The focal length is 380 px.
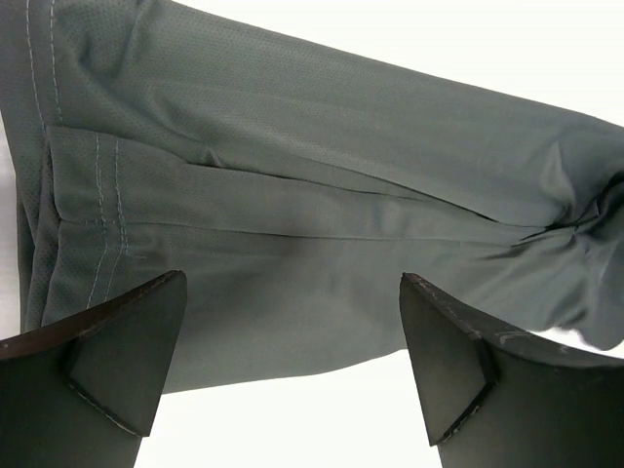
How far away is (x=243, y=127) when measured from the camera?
177mm

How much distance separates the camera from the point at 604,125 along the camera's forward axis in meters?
0.312

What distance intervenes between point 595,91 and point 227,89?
0.286 m

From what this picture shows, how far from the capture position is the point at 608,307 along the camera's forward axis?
0.354 metres

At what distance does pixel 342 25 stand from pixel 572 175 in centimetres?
25.1

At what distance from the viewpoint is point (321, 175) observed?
0.677 ft

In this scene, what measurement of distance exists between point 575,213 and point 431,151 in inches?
7.56

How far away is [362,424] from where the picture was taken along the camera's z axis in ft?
1.097

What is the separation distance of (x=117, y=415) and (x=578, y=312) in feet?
1.319

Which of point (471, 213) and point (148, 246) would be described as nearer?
point (148, 246)

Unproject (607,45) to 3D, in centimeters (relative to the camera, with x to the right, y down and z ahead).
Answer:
(21.7, -13.8, 27.2)

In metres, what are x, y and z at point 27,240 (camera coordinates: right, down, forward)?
(-0.113, 0.001, 0.155)

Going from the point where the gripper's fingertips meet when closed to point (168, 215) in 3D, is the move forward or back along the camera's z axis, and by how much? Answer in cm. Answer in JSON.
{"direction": "forward", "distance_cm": 2.7}

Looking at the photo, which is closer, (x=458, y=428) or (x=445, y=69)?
(x=458, y=428)

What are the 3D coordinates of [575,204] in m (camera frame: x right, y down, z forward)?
(0.235, -0.029, 0.329)

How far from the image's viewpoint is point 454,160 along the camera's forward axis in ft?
0.814

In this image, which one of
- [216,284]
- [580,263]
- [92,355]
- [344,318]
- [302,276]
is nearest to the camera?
[92,355]

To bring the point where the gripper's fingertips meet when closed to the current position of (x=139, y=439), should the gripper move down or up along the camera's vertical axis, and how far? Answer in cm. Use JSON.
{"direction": "down", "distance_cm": 4.2}

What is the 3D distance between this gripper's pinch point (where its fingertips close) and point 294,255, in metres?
0.071

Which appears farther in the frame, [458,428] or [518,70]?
[518,70]

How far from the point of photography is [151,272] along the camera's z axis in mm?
181

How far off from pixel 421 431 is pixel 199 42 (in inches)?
15.90

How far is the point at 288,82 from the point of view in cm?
17.8

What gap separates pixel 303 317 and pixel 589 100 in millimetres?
272

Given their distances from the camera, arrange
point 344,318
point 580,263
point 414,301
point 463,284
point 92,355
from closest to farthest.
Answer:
1. point 92,355
2. point 414,301
3. point 344,318
4. point 463,284
5. point 580,263

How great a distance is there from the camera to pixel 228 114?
0.561ft

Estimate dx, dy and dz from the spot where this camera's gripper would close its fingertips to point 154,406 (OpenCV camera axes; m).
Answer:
(-0.043, 0.037, -0.028)
